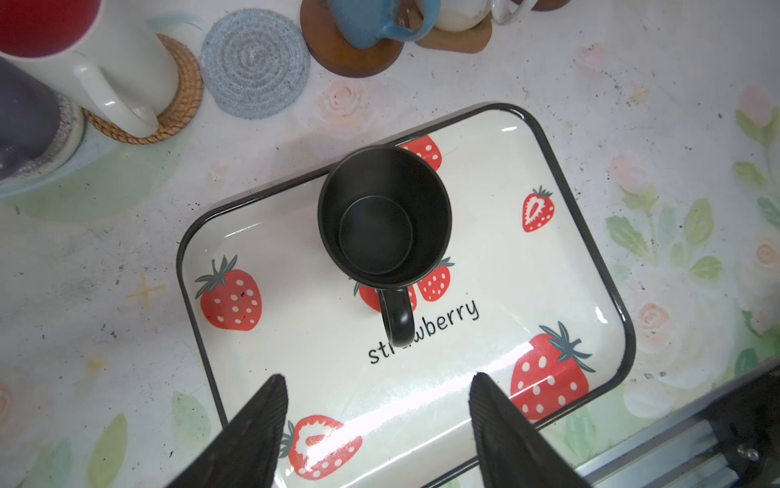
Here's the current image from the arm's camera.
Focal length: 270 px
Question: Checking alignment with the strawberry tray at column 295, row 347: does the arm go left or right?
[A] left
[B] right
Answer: [A] left

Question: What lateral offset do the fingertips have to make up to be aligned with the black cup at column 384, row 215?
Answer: 0.007 m right.

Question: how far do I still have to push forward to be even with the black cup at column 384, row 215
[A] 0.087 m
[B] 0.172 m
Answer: [B] 0.172 m

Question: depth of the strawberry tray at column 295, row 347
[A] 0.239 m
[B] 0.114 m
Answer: [A] 0.239 m

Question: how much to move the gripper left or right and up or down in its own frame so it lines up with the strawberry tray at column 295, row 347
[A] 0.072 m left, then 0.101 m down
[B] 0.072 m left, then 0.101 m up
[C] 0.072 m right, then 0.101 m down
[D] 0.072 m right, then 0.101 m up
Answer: [A] 0.072 m left, then 0.101 m down

